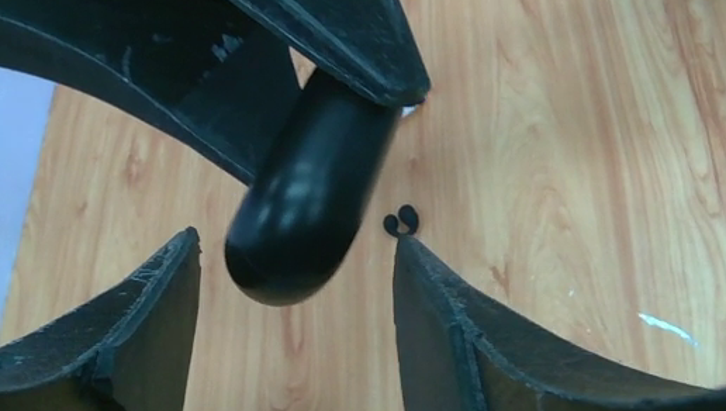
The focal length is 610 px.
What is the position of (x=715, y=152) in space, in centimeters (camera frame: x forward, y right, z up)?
(39.9, 21.9, 3.4)

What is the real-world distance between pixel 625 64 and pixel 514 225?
0.457 feet

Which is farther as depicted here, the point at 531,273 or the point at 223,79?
the point at 531,273

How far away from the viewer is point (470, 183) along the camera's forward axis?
1.489 feet

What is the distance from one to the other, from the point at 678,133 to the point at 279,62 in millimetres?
326

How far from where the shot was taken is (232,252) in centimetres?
11.9

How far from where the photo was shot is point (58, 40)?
5.82 inches

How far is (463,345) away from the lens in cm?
8.8

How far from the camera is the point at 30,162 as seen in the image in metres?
0.656

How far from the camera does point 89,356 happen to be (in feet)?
0.246

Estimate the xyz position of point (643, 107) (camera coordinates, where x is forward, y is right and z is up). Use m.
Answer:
(0.426, 0.188, 0.067)

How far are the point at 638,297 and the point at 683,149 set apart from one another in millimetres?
101

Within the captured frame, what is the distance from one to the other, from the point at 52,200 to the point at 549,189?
50.1 cm

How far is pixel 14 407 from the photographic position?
4.9cm

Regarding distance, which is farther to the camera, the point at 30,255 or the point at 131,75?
the point at 30,255

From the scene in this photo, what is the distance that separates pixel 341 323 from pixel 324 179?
350 millimetres

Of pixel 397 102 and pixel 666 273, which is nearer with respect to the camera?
pixel 397 102

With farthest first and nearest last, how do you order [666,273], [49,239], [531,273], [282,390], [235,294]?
[49,239], [235,294], [282,390], [531,273], [666,273]

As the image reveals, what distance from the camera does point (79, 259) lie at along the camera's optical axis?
58.1 centimetres

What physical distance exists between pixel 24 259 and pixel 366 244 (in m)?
0.387

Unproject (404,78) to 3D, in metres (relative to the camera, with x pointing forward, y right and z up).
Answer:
(0.124, 0.008, 0.026)

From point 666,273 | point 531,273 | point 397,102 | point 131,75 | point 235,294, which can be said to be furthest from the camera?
point 235,294

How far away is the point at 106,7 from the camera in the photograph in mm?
160
